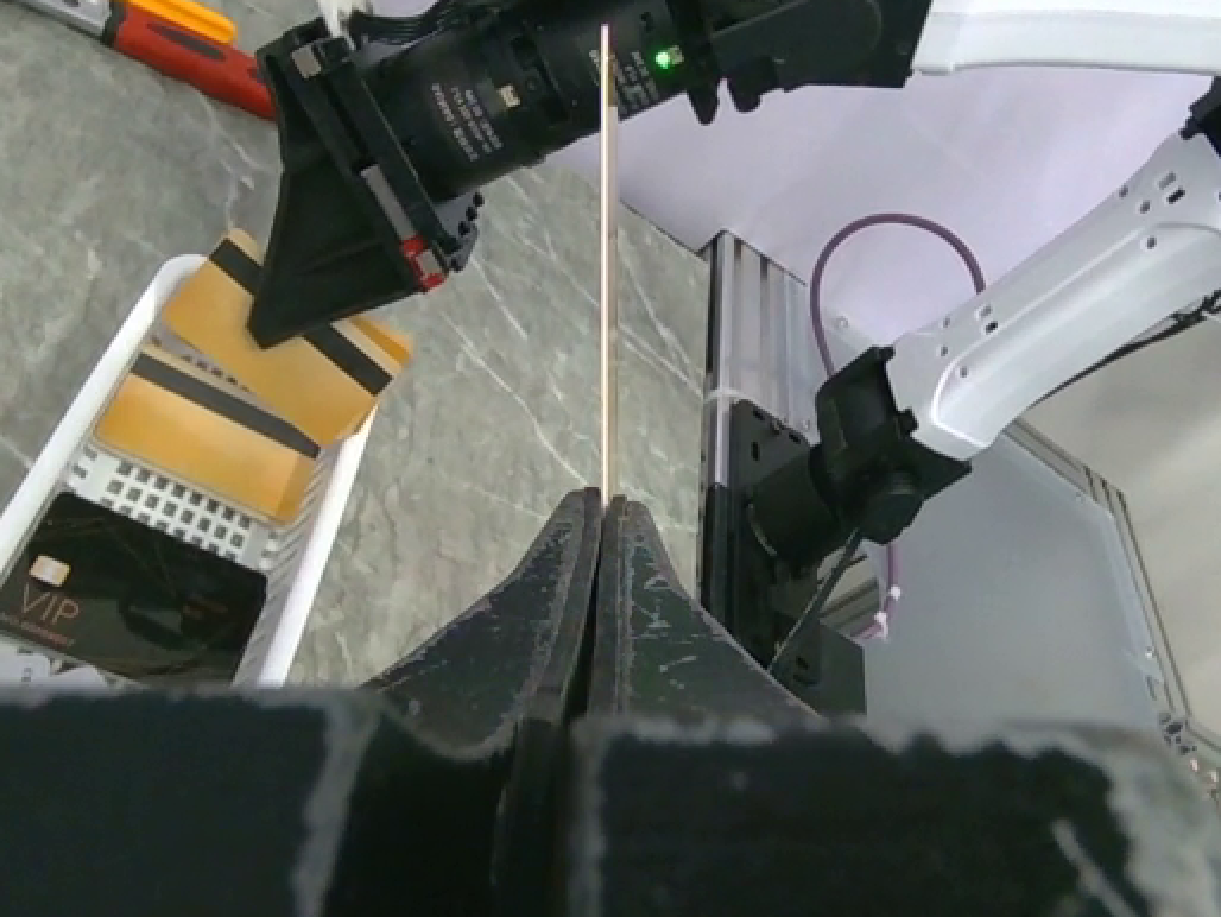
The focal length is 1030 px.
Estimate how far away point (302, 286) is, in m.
0.40
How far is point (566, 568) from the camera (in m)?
0.11
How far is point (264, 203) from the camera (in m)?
0.55
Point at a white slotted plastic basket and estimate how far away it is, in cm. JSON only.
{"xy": [281, 547], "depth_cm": 43.8}
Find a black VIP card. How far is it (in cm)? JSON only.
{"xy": [134, 604], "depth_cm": 37.8}
